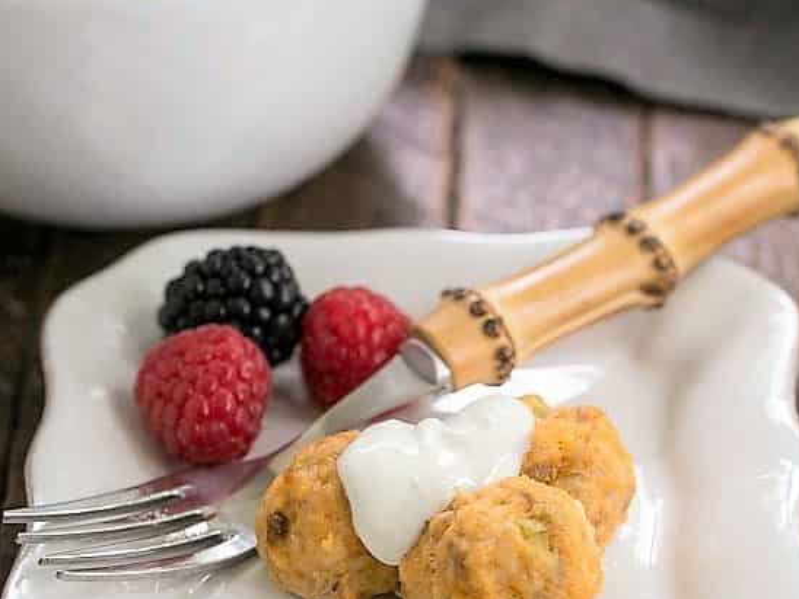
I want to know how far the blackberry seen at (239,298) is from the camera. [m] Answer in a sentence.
That's 0.541 m.

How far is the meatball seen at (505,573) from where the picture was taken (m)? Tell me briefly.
Roughly 0.467 m.

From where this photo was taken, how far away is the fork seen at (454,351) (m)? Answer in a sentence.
The camera is 0.526 m from the fork seen at (454,351).

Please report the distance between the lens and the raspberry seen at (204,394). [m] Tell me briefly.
About 0.519 m.

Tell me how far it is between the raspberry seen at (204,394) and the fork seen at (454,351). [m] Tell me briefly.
Around 0.047 m.

